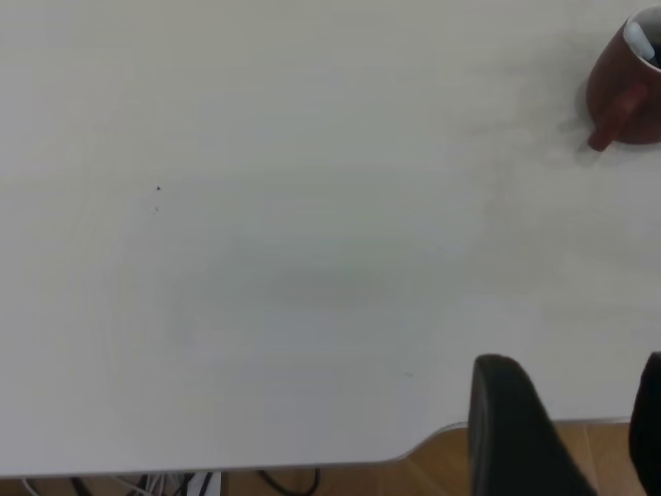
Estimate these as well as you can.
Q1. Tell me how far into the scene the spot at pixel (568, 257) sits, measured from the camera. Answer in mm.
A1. 523 millimeters

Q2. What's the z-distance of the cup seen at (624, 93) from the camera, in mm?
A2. 512 millimeters

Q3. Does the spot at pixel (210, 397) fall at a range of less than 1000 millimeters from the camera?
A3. Yes

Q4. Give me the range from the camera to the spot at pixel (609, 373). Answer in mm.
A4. 483 millimeters

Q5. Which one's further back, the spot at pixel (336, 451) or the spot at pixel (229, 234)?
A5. The spot at pixel (229, 234)

